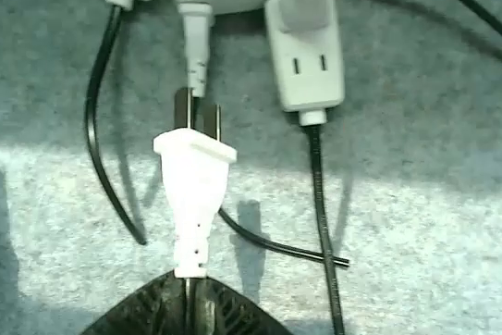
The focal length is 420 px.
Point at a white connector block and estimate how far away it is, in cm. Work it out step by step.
Location: (307, 57)
Edge pixels: (272, 54), (340, 45)
Apparent size = √((340 − 272)² + (54 − 45)²) = 69 px
Actual size ≈ 3.0 cm
Depth = focal length × actual size / apparent size = 420 × 3.0 / 69 = 18.3 cm
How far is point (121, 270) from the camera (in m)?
0.220
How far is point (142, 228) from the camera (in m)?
0.217
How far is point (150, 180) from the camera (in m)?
0.213
